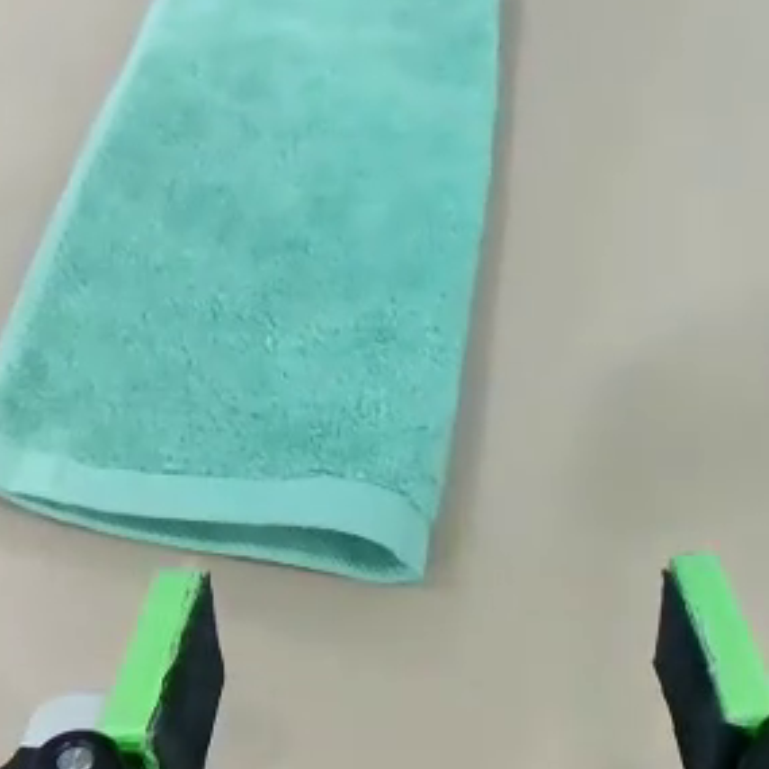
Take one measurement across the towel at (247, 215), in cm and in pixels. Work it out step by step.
True size ≈ 17.8 cm
Endpoints: (68, 183), (482, 258)
Size in the image = √((482 - 68)² + (258 - 183)²) = 421 px
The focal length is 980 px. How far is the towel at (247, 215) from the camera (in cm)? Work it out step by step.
Distance = focal length × true size / size in the image = 980 × 17.8 / 421 = 41.4 cm
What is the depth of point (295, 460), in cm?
32.8
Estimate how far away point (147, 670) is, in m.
0.12
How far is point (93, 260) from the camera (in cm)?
37.1
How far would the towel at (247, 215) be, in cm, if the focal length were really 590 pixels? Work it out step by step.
Distance = focal length × true size / size in the image = 590 × 17.8 / 421 = 24.9 cm
